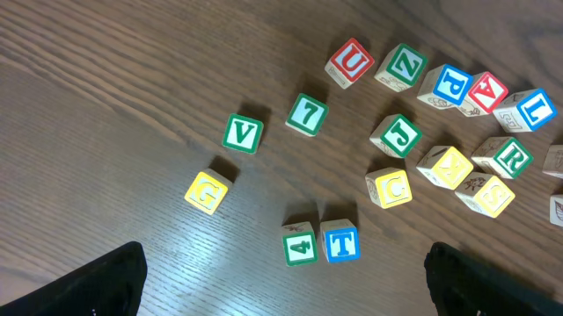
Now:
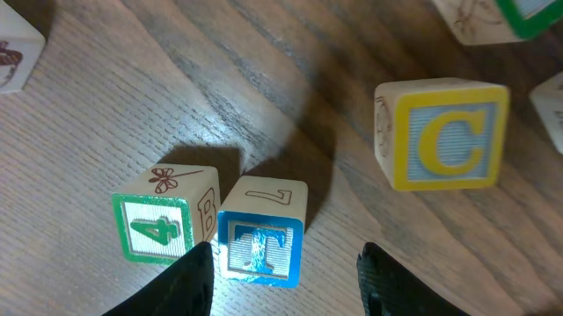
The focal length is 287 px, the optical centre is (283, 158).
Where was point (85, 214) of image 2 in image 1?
[244, 262]
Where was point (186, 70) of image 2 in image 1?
[292, 184]
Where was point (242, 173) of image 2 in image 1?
[320, 221]
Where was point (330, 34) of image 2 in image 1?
[344, 161]
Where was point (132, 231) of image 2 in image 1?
[291, 250]
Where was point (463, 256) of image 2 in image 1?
[419, 235]
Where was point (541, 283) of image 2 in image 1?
[452, 239]
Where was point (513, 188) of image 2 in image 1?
[425, 201]
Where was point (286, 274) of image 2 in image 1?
[354, 253]
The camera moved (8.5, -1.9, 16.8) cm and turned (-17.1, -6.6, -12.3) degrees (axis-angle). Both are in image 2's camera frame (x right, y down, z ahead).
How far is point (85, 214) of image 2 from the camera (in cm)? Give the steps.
Same point in image 1: (244, 262)
Lens distortion: small
Corrected for the turn = (244, 262) rotated by (17.1, 6.6, 12.3) degrees = (268, 166)
Shift in x = 268 - 85 = 183 px
Pixels from centre = 268 - 283 = -15 px
Depth = (focal length · move right - pixels from centre · move ahead) / shift = (287 · 8.5 - (-15) · 16.8) / 183 = (2439.5 - (-252)) / 183 = 2691.5 / 183 = 14.7 cm
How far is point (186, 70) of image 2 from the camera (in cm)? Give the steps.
Same point in image 1: (292, 184)
Lens distortion: small
Corrected for the turn = (292, 184) rotated by (17.1, 6.6, 12.3) degrees = (329, 103)
Shift in x = 329 - 186 = 143 px
Pixels from centre = 329 - 283 = 46 px
Depth = (focal length · move right - pixels from centre · move ahead) / shift = (287 · 8.5 - 46 · 16.8) / 143 = (2439.5 - 772.8) / 143 = 1666.7 / 143 = 11.7 cm
